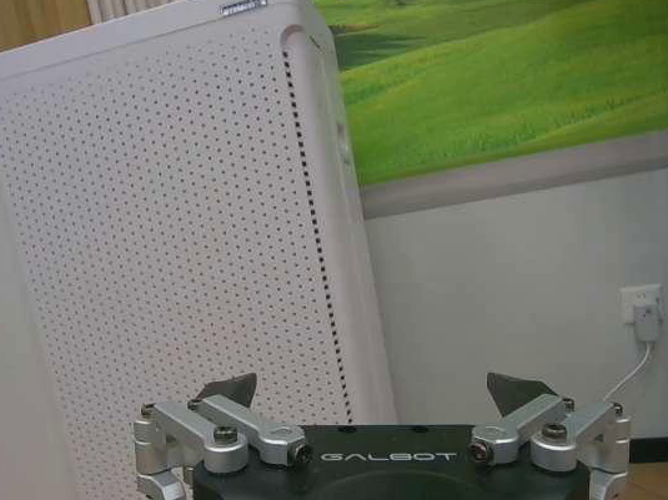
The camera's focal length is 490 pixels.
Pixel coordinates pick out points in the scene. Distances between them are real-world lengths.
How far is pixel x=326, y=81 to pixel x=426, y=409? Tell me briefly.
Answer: Roughly 86.4 centimetres.
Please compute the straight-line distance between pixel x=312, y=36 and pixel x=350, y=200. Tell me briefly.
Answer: It's about 26.9 centimetres.
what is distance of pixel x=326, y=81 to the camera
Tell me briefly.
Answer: The depth is 82.5 centimetres.
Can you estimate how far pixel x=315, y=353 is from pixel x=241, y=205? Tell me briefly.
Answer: Just about 24.8 centimetres.
